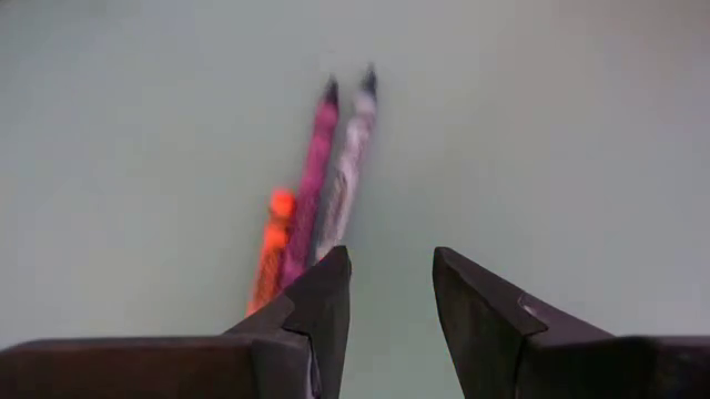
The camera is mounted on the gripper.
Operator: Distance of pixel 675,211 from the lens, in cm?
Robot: 15.2 centimetres
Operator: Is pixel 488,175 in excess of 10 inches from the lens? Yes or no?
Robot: No
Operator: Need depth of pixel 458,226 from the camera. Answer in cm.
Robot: 14.5 centimetres
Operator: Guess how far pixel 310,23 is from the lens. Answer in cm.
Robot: 14.4 centimetres
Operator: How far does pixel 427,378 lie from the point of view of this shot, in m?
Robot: 0.141 metres
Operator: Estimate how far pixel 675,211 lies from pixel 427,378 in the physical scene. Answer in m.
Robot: 0.127 metres
